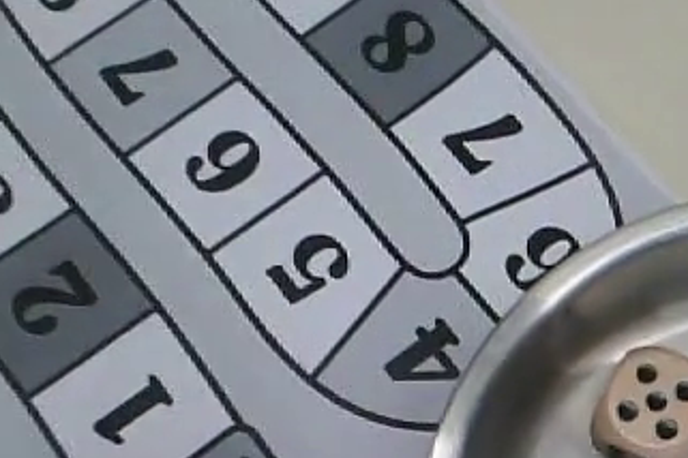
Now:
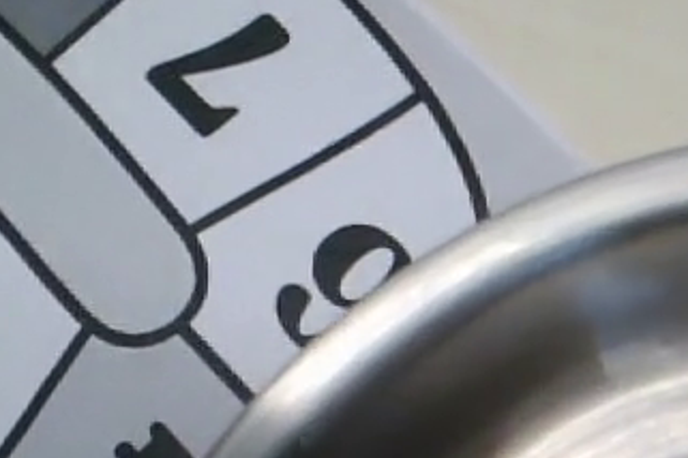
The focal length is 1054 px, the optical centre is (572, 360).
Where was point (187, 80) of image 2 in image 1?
[465, 144]
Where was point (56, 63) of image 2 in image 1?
[393, 128]
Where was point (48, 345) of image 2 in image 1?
[381, 274]
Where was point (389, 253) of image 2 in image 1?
[568, 243]
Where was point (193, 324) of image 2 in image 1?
[461, 270]
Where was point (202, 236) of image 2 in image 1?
[468, 226]
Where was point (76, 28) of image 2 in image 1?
[404, 111]
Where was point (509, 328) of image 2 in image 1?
[645, 271]
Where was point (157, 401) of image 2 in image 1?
[440, 307]
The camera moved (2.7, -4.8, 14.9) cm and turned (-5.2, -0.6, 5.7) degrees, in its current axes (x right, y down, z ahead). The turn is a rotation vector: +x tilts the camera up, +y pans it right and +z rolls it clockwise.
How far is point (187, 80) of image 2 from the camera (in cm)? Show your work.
Same point in image 1: (465, 144)
Lens distortion: small
Corrected for the turn = (465, 144) rotated by (5.2, 0.6, -5.7) degrees = (448, 54)
Disparity in x = 448 - 187 = 261 px
Pixels from centre = 448 - 572 = -124 px
Depth = (focal length × move right - pixels from centre × move ahead) / disparity = (1054 × 2.7 - (-124) × 14.9) / 261 = (2845.8 - (-1847.6)) / 261 = 4693.4 / 261 = 18.0 cm
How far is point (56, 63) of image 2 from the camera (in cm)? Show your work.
Same point in image 1: (393, 128)
Lens distortion: small
Corrected for the turn = (393, 128) rotated by (5.2, 0.6, -5.7) degrees = (373, 45)
Disparity in x = 373 - 56 = 317 px
Pixels from centre = 373 - 572 = -199 px
Depth = (focal length × move right - pixels from centre × move ahead) / disparity = (1054 × 2.7 - (-199) × 14.9) / 317 = (2845.8 - (-2965.1)) / 317 = 5810.9 / 317 = 18.3 cm
